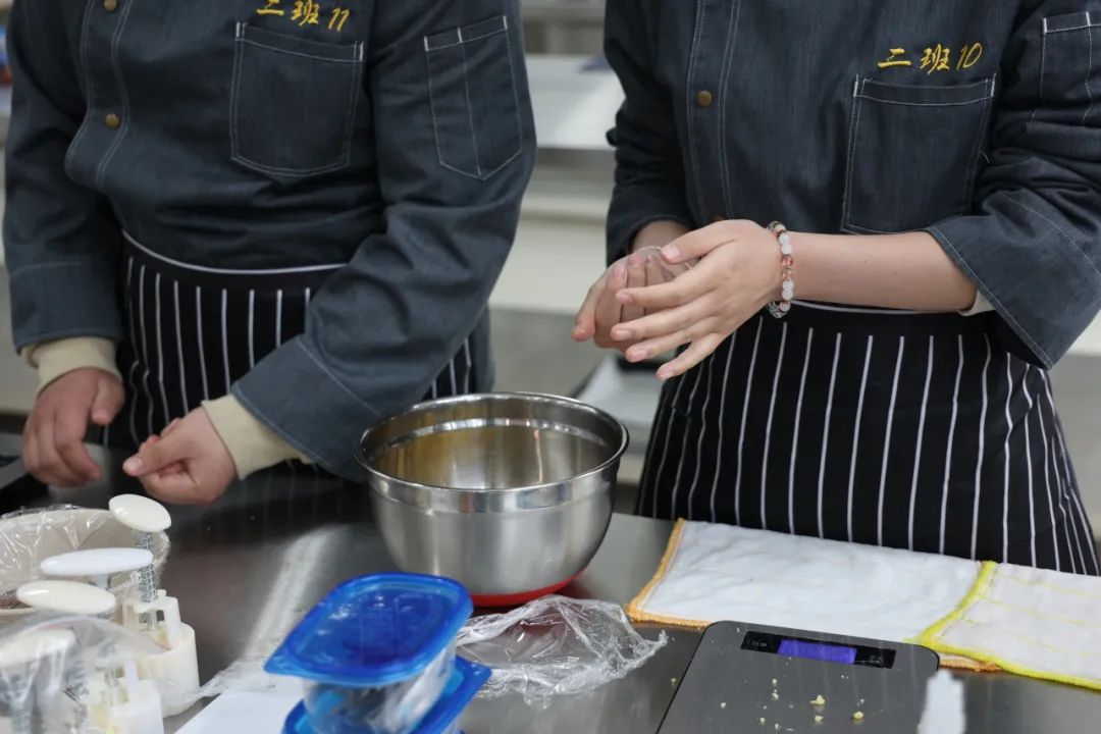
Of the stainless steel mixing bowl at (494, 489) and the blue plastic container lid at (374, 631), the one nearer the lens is the blue plastic container lid.
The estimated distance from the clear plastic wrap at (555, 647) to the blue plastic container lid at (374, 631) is 0.27 metres.
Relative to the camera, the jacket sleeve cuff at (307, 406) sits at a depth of 1.80 metres.
